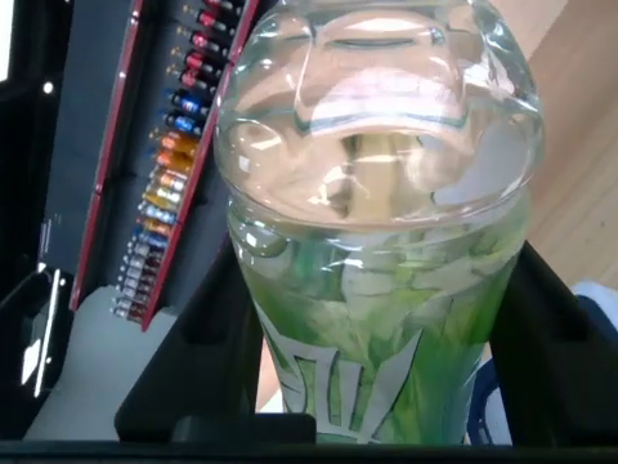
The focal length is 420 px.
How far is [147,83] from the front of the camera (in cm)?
175.2

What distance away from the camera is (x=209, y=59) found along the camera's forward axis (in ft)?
5.48

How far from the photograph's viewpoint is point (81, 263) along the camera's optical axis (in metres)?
2.13

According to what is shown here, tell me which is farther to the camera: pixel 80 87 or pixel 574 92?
pixel 80 87

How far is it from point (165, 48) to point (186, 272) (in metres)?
1.07

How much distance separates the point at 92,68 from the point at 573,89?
198.2 centimetres

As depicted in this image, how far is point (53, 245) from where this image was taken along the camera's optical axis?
2.29 metres

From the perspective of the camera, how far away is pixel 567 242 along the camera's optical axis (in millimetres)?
264

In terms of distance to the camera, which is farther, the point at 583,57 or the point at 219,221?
the point at 219,221

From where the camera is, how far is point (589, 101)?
28.3 cm

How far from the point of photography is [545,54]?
1.146ft

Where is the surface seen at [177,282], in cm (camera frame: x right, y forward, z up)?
(-67.8, 223.7, -26.5)

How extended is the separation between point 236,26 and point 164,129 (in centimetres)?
53.6

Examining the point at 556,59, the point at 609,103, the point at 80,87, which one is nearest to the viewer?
the point at 609,103

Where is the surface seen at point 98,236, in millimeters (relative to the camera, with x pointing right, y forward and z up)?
(-1010, 2105, -22)

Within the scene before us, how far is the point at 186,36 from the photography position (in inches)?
64.81

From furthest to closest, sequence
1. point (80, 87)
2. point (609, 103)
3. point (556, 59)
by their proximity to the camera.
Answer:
point (80, 87)
point (556, 59)
point (609, 103)

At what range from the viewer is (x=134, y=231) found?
2.12m

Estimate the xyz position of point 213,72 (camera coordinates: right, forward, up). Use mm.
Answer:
(-376, 1693, 630)

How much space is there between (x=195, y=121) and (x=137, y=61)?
0.30 m

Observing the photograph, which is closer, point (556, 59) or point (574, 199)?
point (574, 199)

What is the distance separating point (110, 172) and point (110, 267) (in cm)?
57.4

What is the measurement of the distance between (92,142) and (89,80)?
0.28 meters
